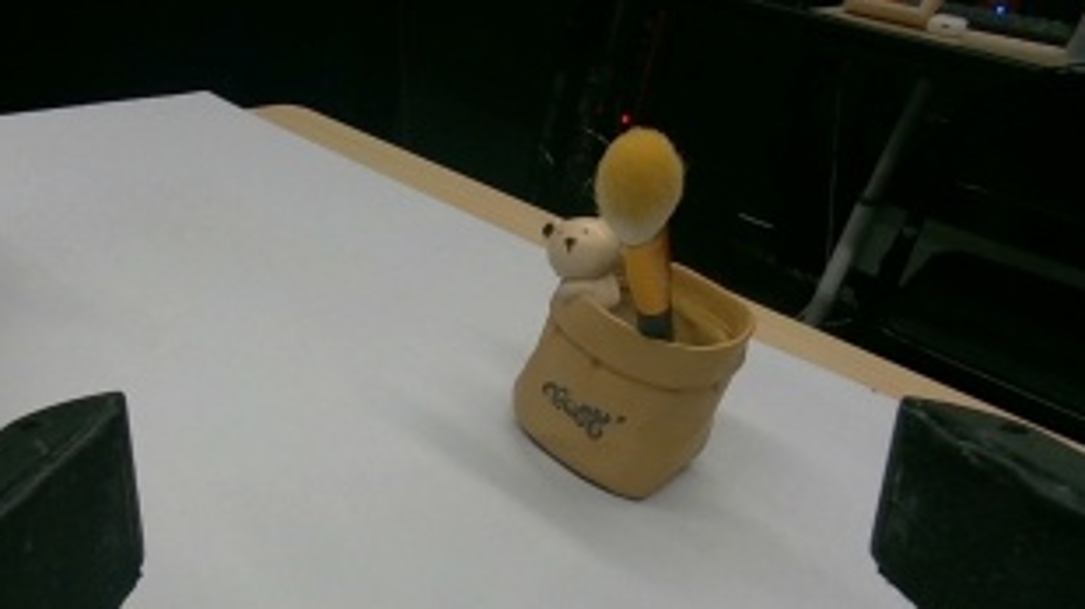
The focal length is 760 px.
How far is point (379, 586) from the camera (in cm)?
26.3
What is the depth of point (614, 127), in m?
2.021
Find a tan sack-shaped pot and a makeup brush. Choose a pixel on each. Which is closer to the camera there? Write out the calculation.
Tan sack-shaped pot: pixel (617, 390), depth ≈ 29.1 cm
Makeup brush: pixel (638, 173), depth ≈ 19.4 cm
Compare the depths: 19.4 < 29.1
Closer: makeup brush
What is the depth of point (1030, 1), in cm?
123.9
